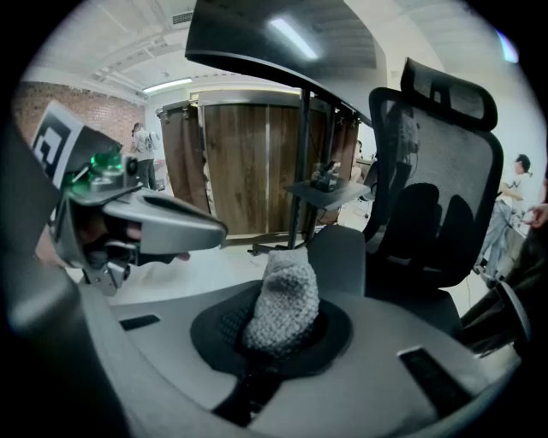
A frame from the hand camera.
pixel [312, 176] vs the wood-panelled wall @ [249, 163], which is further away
I think the wood-panelled wall @ [249, 163].
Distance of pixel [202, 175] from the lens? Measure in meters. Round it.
0.68 meters or so.
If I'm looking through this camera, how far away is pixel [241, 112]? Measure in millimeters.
About 532 millimeters.
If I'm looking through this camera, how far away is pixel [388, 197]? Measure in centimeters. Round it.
About 28 centimeters.
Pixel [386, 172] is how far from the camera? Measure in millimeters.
About 272 millimeters.
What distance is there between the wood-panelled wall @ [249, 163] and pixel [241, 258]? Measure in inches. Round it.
22 inches or so.
